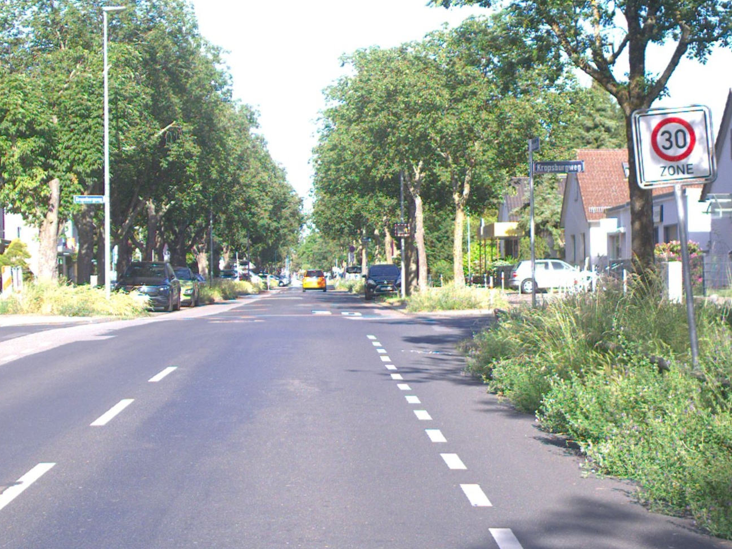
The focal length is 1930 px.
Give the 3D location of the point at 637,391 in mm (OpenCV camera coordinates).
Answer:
(2285, 976, 16275)

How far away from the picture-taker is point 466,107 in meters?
54.6

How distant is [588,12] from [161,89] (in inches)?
1072

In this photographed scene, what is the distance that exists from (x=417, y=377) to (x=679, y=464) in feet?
39.9

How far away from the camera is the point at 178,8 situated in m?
66.0

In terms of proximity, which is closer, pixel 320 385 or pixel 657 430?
pixel 657 430

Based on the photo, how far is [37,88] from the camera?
54415 mm

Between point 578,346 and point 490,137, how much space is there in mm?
35431

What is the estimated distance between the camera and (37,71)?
206ft

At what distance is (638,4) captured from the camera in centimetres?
3117

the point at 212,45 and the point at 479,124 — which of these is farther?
the point at 212,45

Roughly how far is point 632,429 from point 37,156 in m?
41.8

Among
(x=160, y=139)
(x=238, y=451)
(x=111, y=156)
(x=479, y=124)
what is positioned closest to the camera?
(x=238, y=451)

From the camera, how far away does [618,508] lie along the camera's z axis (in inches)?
469

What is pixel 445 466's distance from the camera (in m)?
14.1

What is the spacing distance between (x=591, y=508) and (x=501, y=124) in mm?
40280

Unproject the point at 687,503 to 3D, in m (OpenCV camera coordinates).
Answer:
(1.93, 1.36, 11.61)

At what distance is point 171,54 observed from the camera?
6611cm

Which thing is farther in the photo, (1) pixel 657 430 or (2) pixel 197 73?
(2) pixel 197 73

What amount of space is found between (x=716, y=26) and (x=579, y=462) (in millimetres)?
15506

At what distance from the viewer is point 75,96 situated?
5628 cm

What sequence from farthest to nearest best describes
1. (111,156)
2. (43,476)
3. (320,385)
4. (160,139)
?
1. (160,139)
2. (111,156)
3. (320,385)
4. (43,476)

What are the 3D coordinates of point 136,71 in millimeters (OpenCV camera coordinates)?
(-6710, -5913, 56315)
